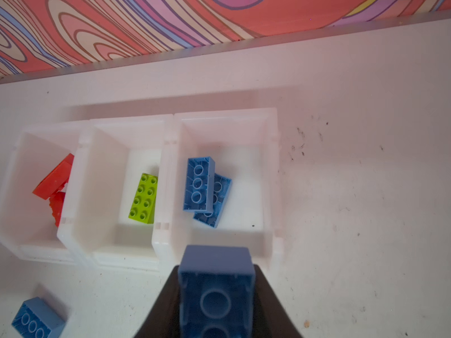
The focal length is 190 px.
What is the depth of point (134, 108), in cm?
34.8
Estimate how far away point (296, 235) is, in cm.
24.3
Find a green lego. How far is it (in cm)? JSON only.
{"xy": [142, 209], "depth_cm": 26.7}
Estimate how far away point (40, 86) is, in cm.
41.4
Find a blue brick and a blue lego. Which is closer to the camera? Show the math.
Blue brick: pixel (208, 218), depth ≈ 24.6 cm
Blue lego: pixel (216, 270), depth ≈ 7.1 cm
Compare the depths: 7.1 < 24.6
Closer to the camera: blue lego
